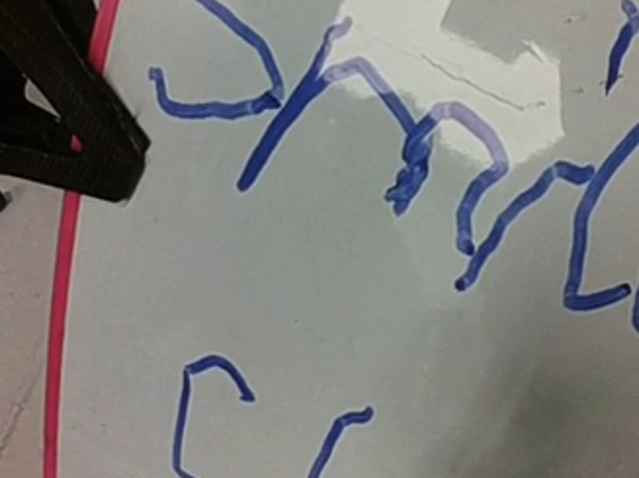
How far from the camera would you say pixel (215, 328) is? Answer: 179 millimetres
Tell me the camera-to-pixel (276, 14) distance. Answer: 150 millimetres
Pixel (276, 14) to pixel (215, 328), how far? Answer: 83 millimetres
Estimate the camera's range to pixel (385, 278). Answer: 155 millimetres
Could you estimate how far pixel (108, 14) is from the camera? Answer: 167 millimetres
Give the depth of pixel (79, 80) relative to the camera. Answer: 164 millimetres
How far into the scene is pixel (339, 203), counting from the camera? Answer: 156 millimetres
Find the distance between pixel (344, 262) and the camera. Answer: 159 millimetres
